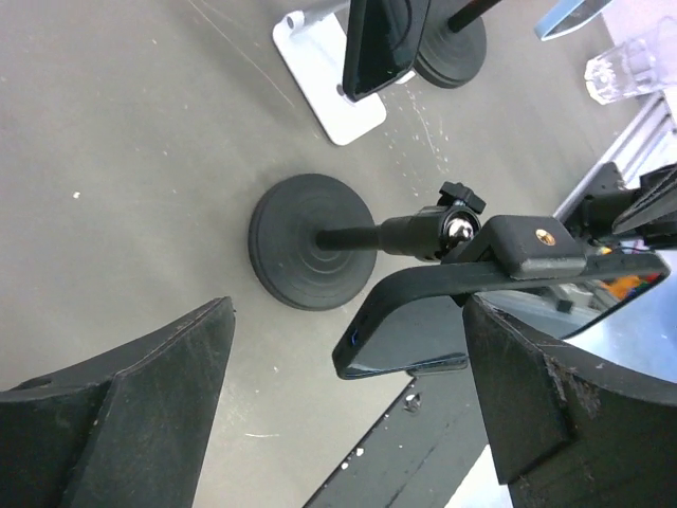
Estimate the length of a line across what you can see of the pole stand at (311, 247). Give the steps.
Actual size ≈ 11.0 cm
Endpoints: (306, 175), (316, 310)
Size in the image = √((316 − 306)² + (310 − 175)²) = 135 px
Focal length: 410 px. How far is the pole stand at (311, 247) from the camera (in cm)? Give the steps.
Depth = focal length × actual size ÷ size in the image = 410 × 11.0 ÷ 135 = 33.4 cm
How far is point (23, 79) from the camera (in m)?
0.255
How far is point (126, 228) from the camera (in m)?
0.278
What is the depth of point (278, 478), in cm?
32.0
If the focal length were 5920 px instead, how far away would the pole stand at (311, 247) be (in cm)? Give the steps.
Depth = focal length × actual size ÷ size in the image = 5920 × 11.0 ÷ 135 = 482.4 cm
